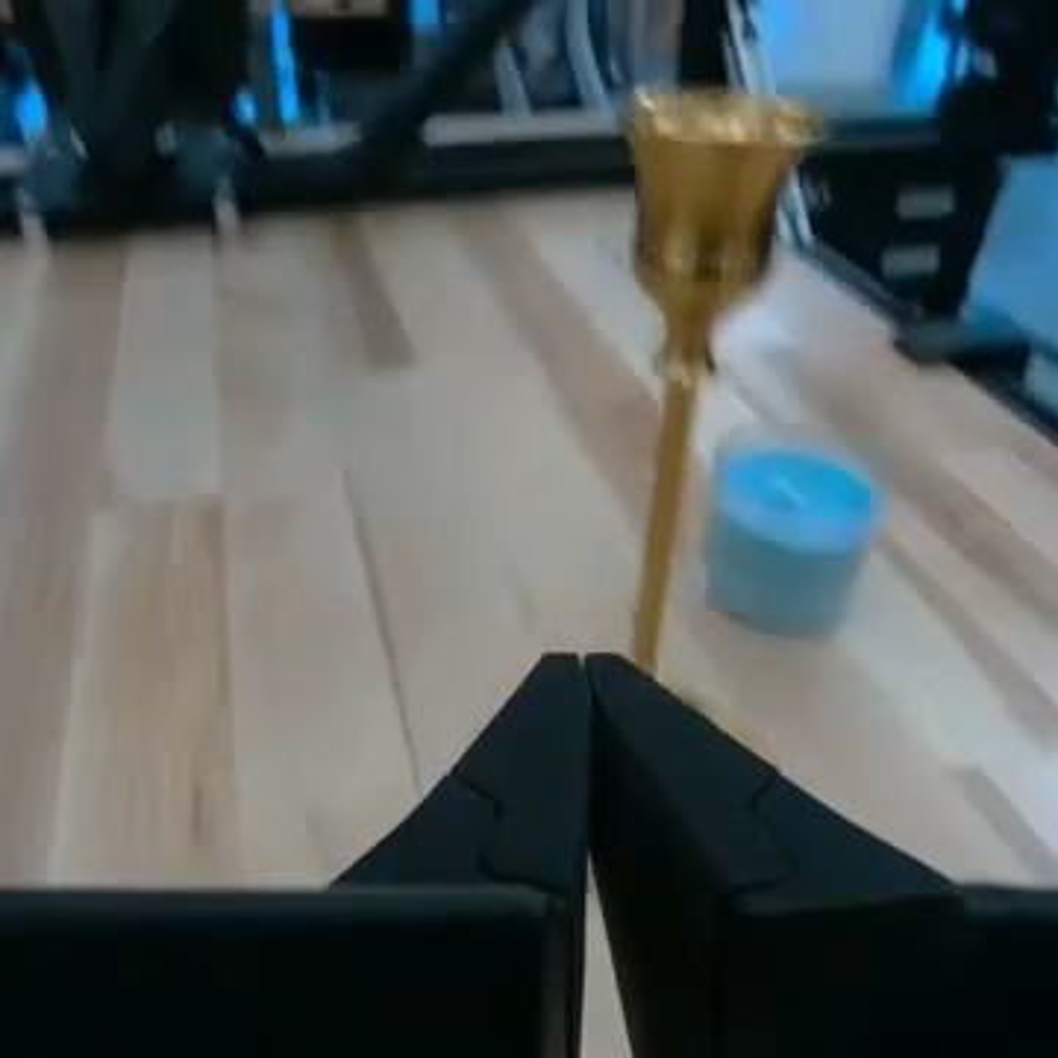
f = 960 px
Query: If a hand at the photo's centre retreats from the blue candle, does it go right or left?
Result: left
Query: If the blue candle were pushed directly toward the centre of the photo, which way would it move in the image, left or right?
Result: left
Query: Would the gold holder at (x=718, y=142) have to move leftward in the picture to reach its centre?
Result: yes
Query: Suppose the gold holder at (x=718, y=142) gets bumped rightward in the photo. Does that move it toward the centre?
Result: no
